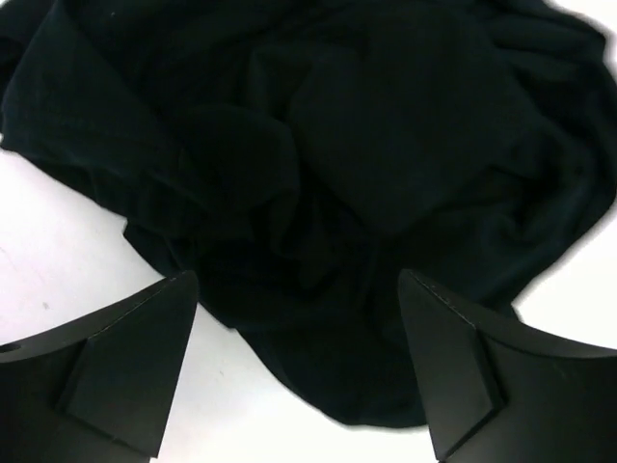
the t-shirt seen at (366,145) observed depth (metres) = 0.21
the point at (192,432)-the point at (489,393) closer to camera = point at (489,393)
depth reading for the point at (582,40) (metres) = 0.22
